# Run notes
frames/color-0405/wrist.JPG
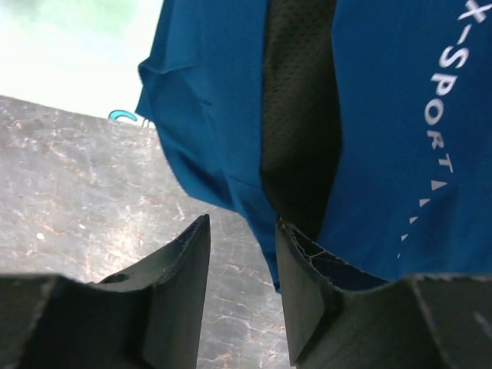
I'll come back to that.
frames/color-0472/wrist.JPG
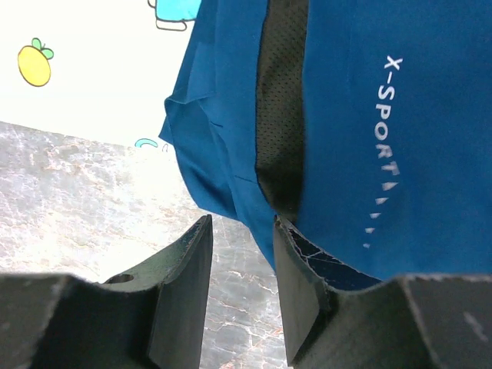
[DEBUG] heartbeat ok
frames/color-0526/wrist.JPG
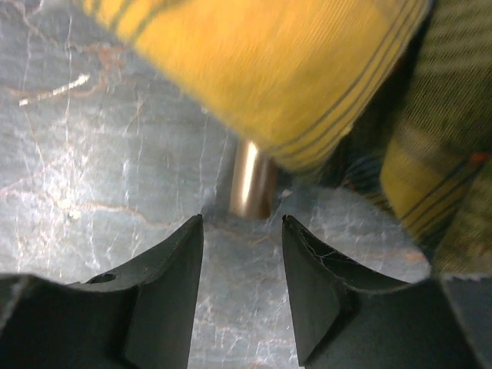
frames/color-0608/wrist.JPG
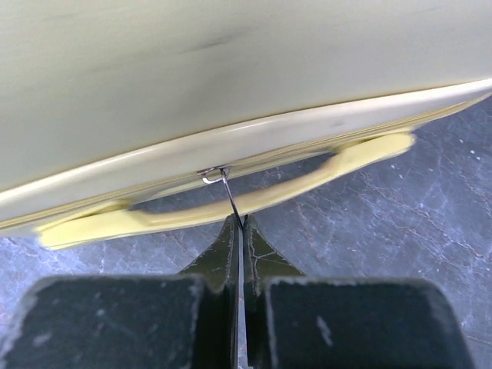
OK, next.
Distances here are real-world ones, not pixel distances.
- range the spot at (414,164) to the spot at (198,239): 19.8 cm.
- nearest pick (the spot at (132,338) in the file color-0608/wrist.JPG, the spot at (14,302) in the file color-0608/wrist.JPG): The spot at (132,338) in the file color-0608/wrist.JPG.
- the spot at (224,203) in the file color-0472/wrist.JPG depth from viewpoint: 25.5 cm.
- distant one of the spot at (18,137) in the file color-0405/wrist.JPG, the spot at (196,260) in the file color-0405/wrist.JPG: The spot at (18,137) in the file color-0405/wrist.JPG.
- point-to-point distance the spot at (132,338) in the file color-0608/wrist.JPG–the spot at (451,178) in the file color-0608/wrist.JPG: 30.3 cm.
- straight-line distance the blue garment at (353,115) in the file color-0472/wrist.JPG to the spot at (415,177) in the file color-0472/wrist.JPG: 4.2 cm.
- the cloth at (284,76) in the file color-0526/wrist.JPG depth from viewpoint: 5.7 cm.
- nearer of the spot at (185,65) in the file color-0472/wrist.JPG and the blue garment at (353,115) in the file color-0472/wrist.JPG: The blue garment at (353,115) in the file color-0472/wrist.JPG.
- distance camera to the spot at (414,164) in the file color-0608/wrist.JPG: 26.3 cm.
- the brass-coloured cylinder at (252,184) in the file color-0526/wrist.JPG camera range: 13.1 cm.
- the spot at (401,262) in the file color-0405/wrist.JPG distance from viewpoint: 15.8 cm.
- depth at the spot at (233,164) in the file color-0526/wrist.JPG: 15.2 cm.
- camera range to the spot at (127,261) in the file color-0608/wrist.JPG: 23.4 cm.
